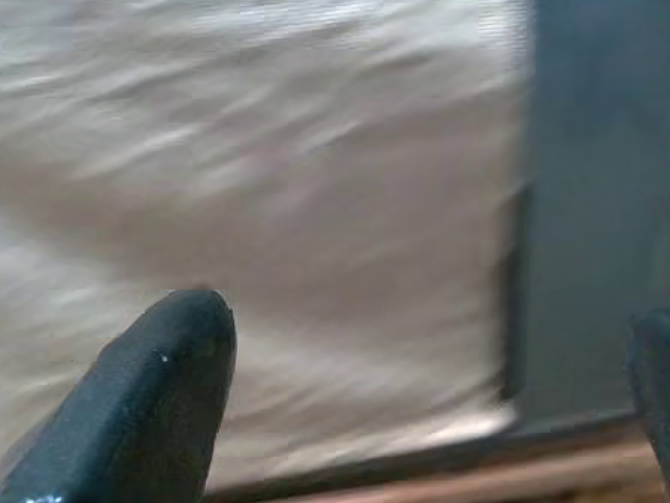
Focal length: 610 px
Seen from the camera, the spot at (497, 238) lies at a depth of 366 mm.
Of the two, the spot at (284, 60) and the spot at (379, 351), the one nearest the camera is the spot at (284, 60).
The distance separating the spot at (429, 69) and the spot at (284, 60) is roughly 76 mm.
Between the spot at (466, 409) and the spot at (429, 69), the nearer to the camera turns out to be the spot at (429, 69).
